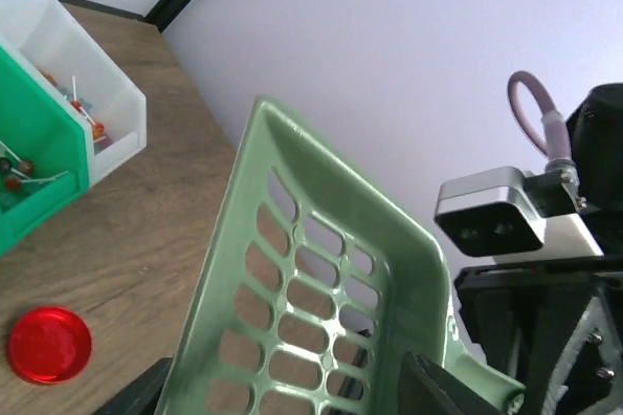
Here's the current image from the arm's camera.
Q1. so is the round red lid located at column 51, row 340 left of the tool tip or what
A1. yes

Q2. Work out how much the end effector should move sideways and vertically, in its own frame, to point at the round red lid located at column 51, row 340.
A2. 206mm to the left, then 158mm down

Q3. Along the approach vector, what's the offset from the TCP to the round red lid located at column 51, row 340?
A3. ~203mm

